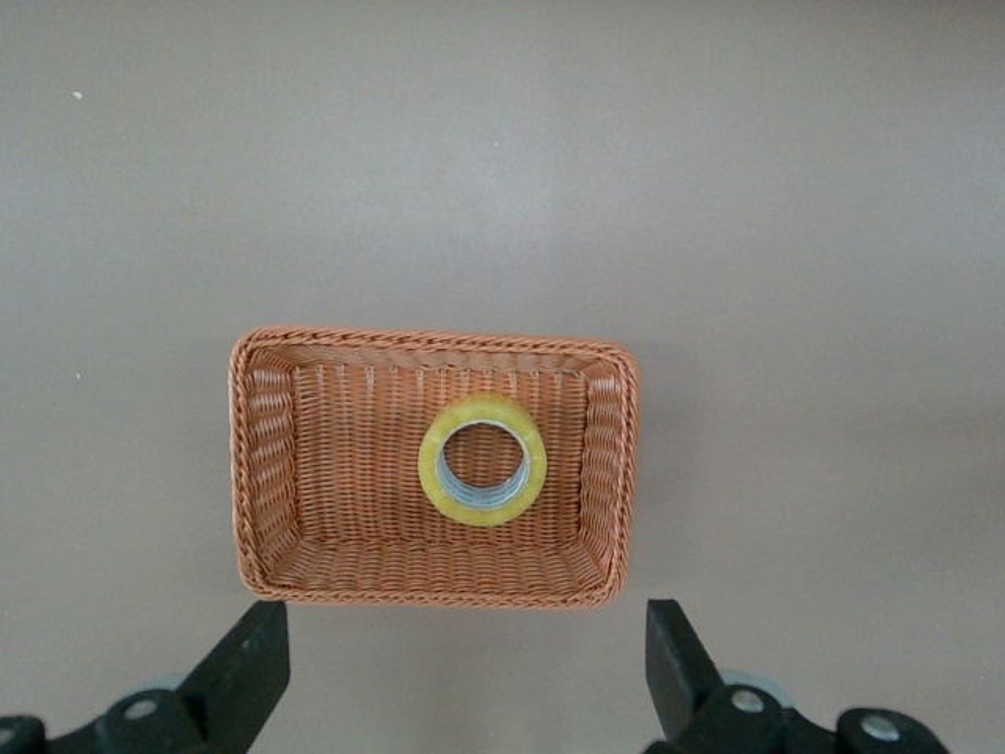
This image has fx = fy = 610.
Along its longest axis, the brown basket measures 13 inches.
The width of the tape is 4 inches.
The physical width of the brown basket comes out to 10 inches.
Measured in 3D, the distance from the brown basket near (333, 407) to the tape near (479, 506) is 6 inches.
